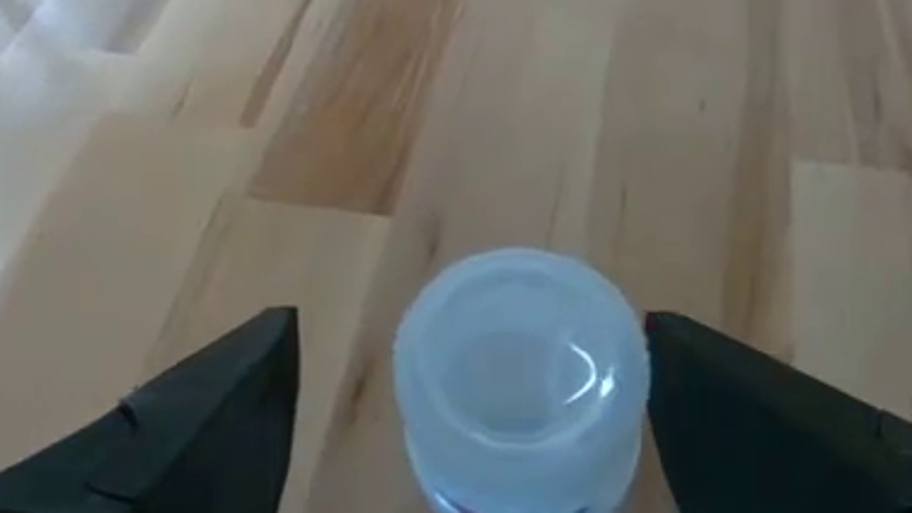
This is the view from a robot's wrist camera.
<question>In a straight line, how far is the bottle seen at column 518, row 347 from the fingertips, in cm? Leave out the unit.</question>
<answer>0.5</answer>
